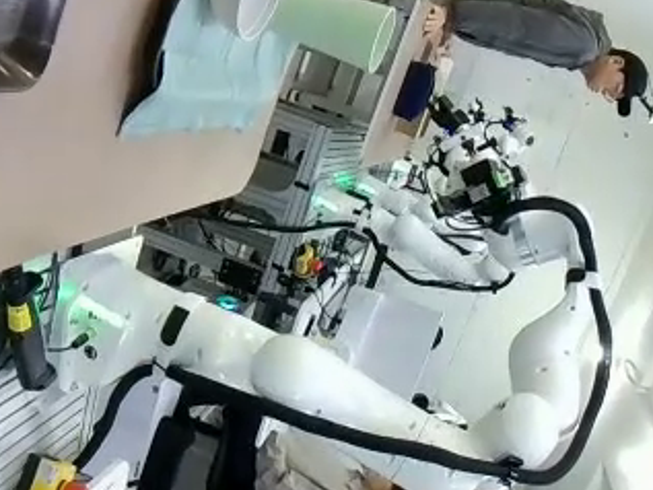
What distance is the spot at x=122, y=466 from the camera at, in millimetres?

1320 millimetres

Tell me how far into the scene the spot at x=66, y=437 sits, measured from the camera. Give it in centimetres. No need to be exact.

118 centimetres

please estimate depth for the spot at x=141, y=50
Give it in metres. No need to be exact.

0.69 metres

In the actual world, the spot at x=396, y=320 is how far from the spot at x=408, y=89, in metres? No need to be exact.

0.85 metres

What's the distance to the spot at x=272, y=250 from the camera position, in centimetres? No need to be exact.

255 centimetres

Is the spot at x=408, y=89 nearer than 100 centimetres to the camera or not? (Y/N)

N

